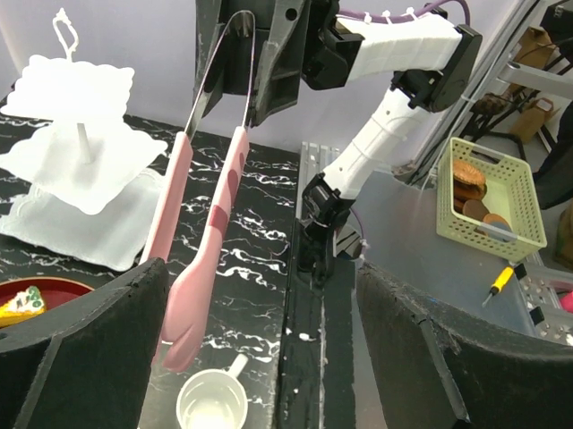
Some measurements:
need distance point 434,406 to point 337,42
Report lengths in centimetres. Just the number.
37
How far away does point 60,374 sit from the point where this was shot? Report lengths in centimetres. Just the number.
7
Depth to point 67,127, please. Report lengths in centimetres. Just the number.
63
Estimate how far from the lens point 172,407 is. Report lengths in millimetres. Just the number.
534
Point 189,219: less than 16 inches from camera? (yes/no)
no
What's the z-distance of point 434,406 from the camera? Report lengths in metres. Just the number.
0.08
